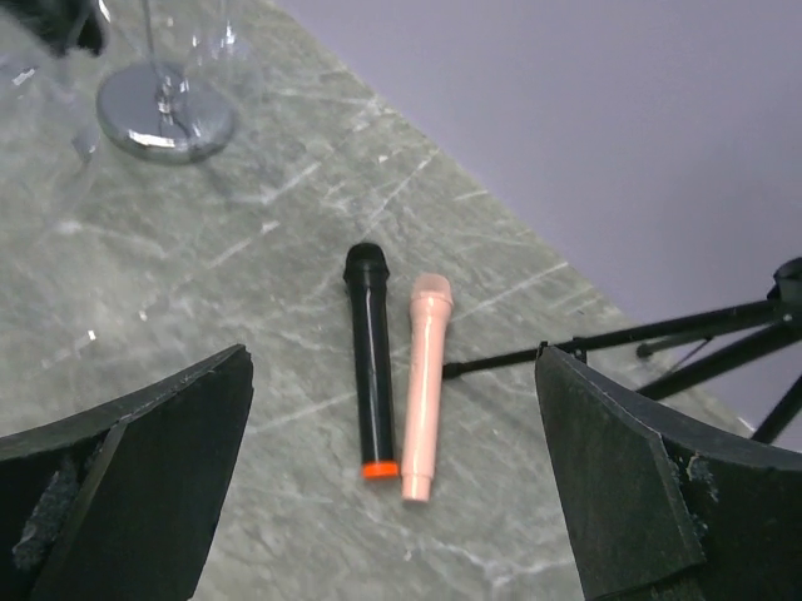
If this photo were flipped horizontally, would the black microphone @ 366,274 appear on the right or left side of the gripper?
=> right
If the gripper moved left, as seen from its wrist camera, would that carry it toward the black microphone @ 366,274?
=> yes
